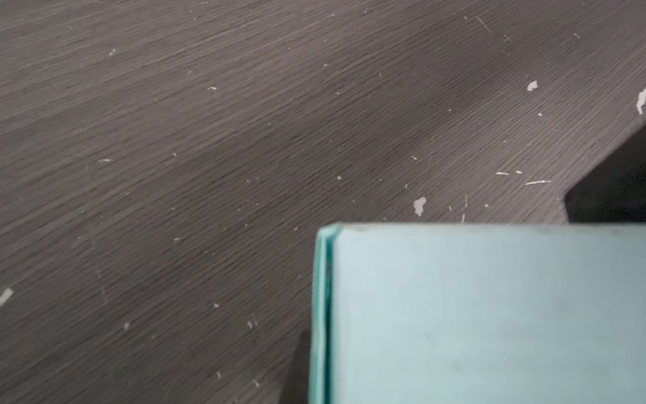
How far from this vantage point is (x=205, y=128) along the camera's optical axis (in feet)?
0.550

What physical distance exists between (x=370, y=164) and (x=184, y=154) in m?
0.100

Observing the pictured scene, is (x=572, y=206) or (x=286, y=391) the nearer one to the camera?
(x=572, y=206)

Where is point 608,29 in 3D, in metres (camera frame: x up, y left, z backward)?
(0.147, -0.260, -0.280)

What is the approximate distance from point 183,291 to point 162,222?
0.031m

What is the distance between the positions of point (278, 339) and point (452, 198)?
4.78 inches

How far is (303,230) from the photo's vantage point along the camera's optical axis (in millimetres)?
168

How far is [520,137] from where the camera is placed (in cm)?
22.0

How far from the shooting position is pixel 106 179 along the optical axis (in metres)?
0.151

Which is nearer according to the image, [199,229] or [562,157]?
[199,229]

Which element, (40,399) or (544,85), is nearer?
(40,399)

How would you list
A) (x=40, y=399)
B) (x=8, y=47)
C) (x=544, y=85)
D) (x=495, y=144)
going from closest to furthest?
(x=40, y=399)
(x=8, y=47)
(x=495, y=144)
(x=544, y=85)

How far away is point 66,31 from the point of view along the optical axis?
16.2 cm

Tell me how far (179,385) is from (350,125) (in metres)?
0.143

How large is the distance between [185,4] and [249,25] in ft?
0.126

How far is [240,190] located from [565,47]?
285 mm

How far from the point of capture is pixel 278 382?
15.0cm

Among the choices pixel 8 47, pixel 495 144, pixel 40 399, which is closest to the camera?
pixel 40 399

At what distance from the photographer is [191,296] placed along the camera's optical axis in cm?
14.9

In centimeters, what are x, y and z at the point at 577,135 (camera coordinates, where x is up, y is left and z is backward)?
(4.7, -18.7, -23.5)

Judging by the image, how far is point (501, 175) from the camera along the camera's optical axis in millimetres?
208

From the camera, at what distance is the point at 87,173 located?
0.149 metres

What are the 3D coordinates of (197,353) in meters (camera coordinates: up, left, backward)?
(-0.059, 0.053, -0.145)
